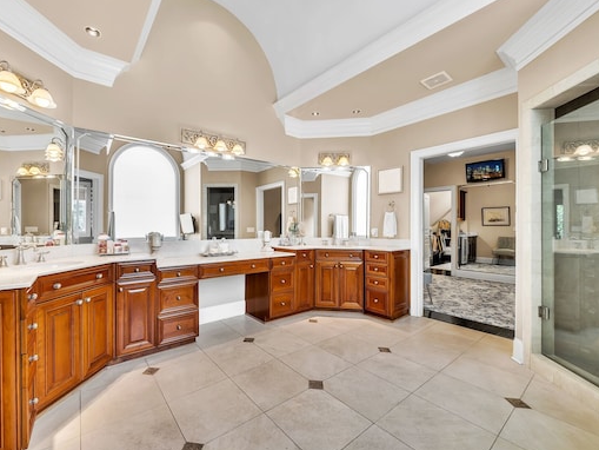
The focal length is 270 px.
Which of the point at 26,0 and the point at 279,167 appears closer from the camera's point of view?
the point at 26,0

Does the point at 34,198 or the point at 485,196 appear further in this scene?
the point at 485,196

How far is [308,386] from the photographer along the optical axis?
6.74 ft

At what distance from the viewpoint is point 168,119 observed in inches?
115

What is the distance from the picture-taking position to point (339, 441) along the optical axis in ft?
5.09

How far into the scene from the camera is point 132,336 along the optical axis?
2.26 meters

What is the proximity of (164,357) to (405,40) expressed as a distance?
11.9 feet

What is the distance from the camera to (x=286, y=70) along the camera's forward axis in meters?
3.59

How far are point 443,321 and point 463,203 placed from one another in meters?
5.57

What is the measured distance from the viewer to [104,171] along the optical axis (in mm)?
2529

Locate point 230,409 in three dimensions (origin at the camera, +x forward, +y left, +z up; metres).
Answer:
(1.75, 0.47, -1.22)

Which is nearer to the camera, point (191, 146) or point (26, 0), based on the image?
point (26, 0)

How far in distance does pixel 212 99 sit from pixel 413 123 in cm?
263

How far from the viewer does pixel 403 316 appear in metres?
3.75

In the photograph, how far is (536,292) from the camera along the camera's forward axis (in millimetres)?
2542

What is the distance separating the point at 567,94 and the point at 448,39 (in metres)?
1.00

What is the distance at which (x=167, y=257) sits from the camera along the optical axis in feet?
9.28

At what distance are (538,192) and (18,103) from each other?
14.0 ft

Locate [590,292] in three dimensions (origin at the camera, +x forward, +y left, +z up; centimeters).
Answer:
(240, -228, -54)

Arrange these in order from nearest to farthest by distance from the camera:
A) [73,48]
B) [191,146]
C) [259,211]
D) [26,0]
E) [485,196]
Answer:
[26,0], [73,48], [191,146], [259,211], [485,196]

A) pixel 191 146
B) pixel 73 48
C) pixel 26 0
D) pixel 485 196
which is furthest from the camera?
pixel 485 196

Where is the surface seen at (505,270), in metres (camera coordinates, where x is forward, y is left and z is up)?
(6.84, -4.72, -1.06)

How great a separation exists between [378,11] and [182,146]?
7.63ft
